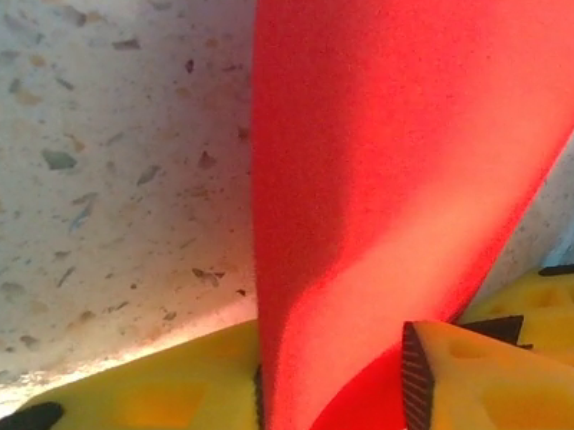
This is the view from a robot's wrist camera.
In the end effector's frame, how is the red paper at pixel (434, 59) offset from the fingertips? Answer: 14 millimetres to the right, 44 millimetres up and 19 millimetres forward
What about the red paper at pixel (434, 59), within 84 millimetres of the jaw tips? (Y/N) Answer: Y
